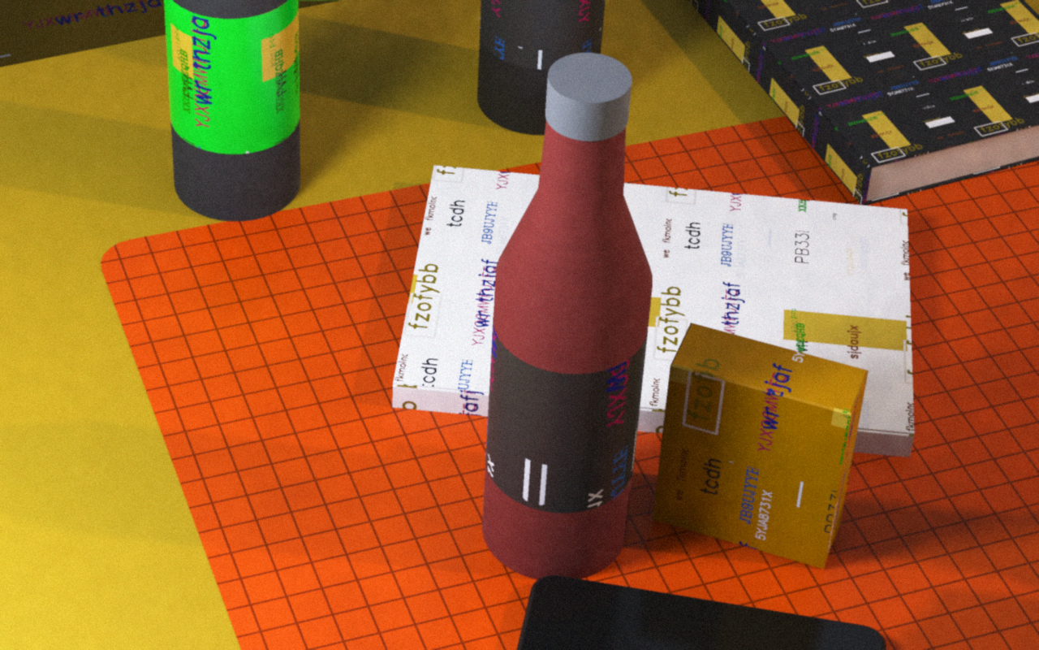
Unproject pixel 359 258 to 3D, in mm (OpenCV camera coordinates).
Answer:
(-74, -31, 1202)

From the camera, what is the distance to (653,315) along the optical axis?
1.161 metres

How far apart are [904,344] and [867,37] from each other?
0.219 metres

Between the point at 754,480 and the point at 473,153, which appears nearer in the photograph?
the point at 754,480

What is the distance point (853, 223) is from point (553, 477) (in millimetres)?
267

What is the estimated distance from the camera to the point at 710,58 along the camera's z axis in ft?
4.373

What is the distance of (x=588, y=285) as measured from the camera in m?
0.959

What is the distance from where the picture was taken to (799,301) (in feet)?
3.848

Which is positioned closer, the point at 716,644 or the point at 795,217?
the point at 716,644

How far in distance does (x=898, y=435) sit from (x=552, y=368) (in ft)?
0.664

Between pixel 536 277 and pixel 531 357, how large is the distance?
1.39 inches

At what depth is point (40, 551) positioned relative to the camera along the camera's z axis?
105.7 centimetres

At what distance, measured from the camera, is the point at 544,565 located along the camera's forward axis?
3.447 feet

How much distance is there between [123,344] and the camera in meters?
1.152

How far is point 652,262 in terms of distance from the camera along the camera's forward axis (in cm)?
118.8

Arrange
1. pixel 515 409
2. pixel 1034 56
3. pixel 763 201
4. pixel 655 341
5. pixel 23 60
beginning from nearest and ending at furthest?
pixel 515 409
pixel 655 341
pixel 763 201
pixel 1034 56
pixel 23 60

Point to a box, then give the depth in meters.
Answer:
(757, 444), 1.037 meters

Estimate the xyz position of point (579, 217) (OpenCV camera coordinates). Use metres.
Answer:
(0.022, -0.039, 0.948)
